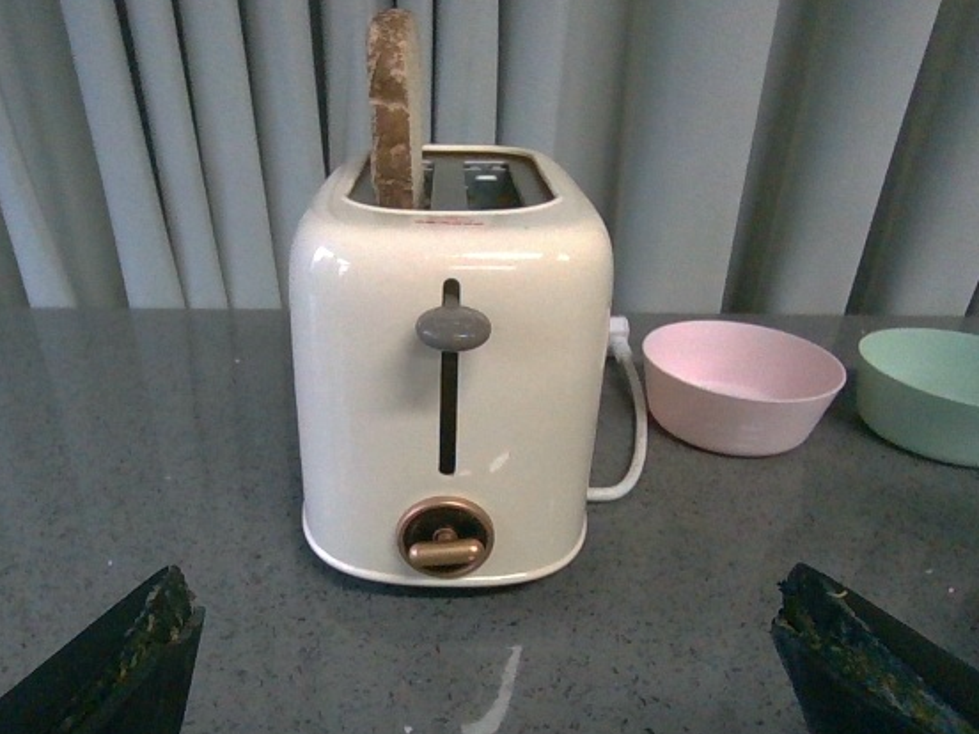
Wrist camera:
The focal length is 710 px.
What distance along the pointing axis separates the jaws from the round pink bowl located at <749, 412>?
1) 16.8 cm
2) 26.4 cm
2) 26.4 cm
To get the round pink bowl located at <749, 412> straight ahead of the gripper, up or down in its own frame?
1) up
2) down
2) down
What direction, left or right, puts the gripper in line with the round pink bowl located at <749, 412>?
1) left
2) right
2) right
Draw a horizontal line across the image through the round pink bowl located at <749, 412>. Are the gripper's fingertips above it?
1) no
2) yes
1) no
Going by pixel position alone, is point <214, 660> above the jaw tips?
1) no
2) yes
1) no
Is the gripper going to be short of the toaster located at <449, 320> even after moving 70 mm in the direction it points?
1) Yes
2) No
1) Yes
